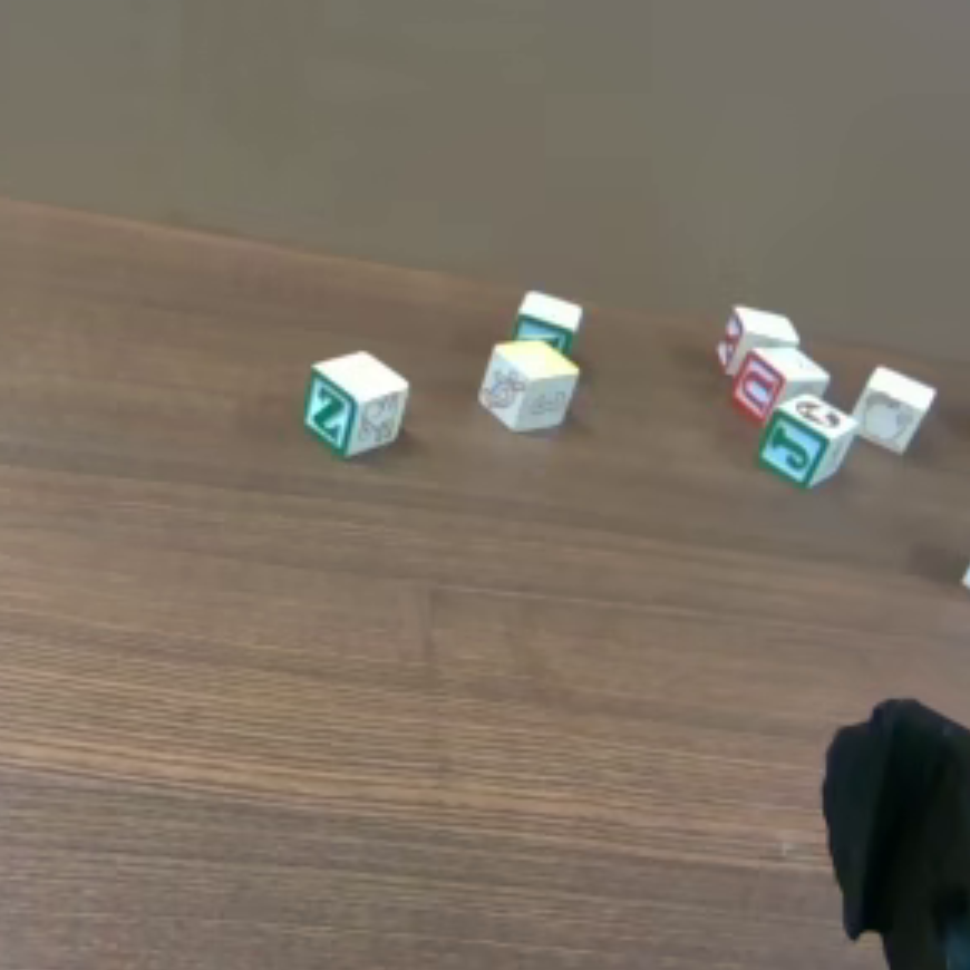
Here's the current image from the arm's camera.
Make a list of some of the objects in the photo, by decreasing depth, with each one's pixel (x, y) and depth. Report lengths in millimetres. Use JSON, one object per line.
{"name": "white cube block", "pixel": [747, 329], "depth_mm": 581}
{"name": "white cube block", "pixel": [764, 379], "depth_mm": 550}
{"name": "white cube block", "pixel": [891, 409], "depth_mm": 548}
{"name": "white cube block", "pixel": [556, 322], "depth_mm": 540}
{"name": "white cube block", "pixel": [804, 439], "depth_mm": 499}
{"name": "white cube block", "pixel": [530, 386], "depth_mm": 488}
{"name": "white cube block", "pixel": [352, 403], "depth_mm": 442}

